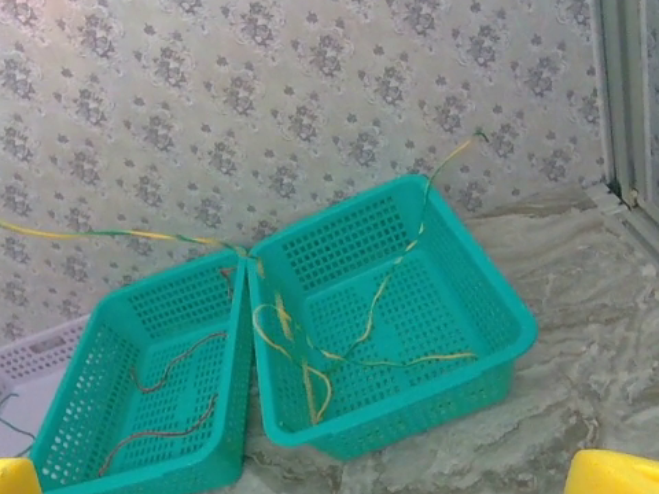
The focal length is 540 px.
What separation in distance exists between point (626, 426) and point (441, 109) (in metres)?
0.415

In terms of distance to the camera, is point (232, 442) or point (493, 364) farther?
point (232, 442)

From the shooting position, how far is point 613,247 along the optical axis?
2.110 feet

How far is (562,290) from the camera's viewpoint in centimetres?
62.4

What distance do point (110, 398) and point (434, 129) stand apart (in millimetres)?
571

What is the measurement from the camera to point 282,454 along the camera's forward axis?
1.929 ft

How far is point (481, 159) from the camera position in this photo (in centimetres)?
73.9

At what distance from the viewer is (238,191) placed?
737 mm

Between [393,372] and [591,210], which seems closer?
[393,372]

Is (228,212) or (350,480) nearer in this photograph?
(350,480)

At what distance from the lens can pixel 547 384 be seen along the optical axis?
53.7 centimetres

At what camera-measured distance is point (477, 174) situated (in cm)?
75.2

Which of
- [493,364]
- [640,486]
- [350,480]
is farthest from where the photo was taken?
[350,480]

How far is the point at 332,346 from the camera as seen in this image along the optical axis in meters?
0.684

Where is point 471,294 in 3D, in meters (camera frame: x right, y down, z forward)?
(0.156, 0.053, 0.599)

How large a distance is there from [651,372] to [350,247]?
38.8cm

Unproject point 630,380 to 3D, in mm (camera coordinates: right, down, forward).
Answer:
(282, 126, 509)

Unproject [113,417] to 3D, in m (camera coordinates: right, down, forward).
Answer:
(-0.299, 0.236, 0.709)

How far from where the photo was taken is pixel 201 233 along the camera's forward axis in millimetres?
771

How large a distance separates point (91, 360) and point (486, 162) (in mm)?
609

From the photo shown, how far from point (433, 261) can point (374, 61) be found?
26.7 cm

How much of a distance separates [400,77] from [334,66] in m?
0.082

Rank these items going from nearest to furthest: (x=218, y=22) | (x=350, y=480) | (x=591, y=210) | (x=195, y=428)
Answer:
(x=350, y=480)
(x=218, y=22)
(x=195, y=428)
(x=591, y=210)
